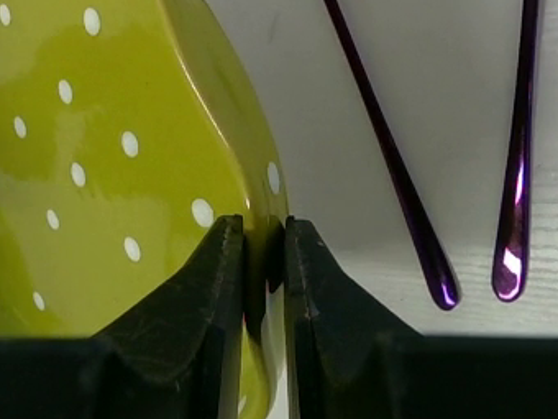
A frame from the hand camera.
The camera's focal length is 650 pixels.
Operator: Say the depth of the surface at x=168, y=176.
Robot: 6.6 in.
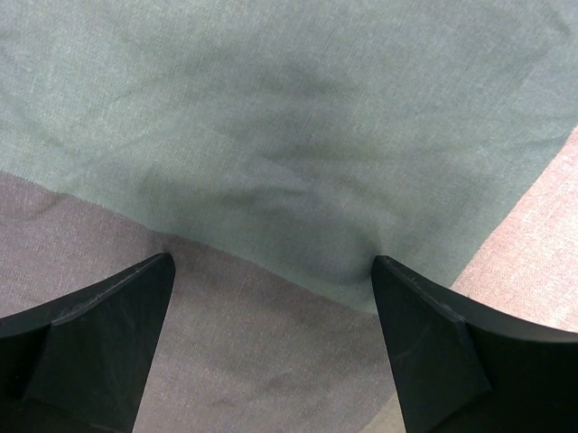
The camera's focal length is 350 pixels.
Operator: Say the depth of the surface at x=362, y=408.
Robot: 6.6 in.
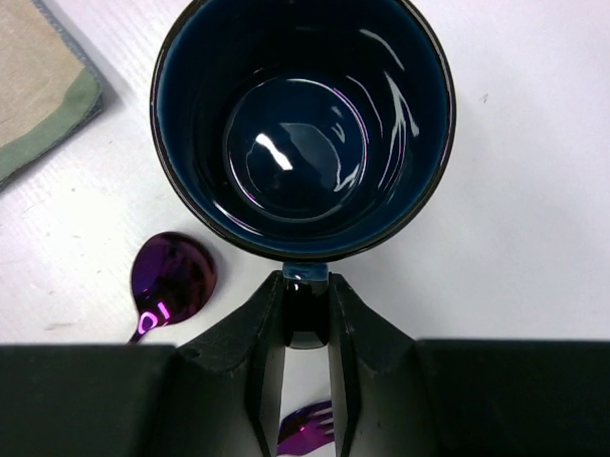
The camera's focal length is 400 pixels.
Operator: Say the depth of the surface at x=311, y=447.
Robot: 8.2 in.
